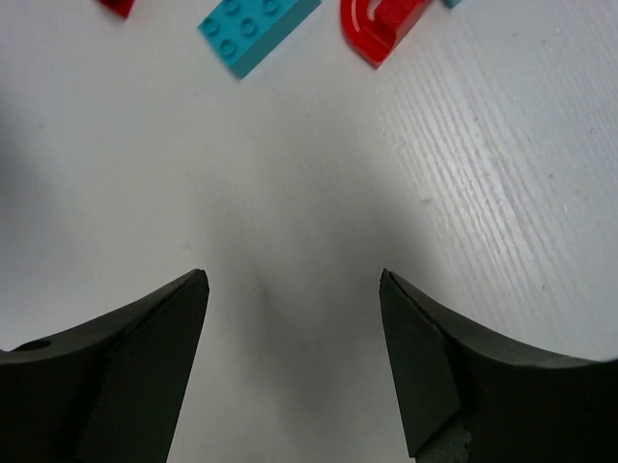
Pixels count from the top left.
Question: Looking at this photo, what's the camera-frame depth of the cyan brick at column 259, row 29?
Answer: That's 20.2cm.

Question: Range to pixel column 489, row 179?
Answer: 19.8cm, roughly.

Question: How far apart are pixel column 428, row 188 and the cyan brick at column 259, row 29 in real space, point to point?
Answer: My estimate is 12.5cm.

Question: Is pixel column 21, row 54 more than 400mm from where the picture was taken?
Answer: no

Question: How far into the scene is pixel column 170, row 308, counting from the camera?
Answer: Around 11.0cm.

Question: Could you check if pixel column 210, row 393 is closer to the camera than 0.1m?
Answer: no

